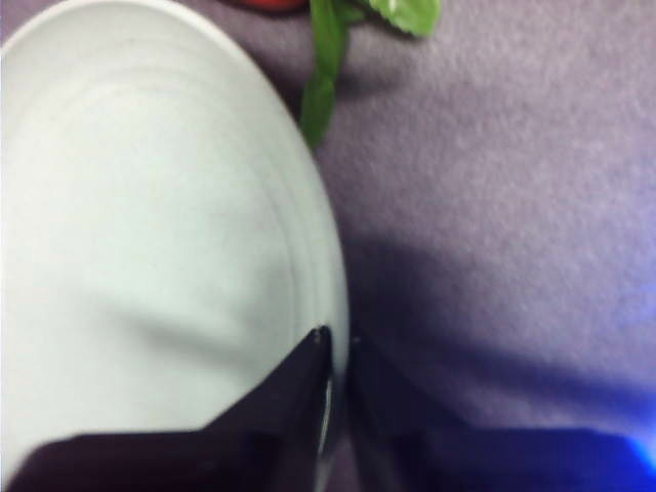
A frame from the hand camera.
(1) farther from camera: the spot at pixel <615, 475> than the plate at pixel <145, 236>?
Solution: No.
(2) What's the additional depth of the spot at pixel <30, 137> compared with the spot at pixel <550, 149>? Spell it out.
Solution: Five centimetres.
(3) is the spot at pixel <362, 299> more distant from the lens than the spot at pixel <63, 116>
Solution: No.
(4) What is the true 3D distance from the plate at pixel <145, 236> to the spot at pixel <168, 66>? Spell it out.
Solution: Six centimetres.
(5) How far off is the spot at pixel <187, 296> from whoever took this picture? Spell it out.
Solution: Seventeen centimetres.
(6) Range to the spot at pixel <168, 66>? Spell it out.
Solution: Sixteen centimetres.
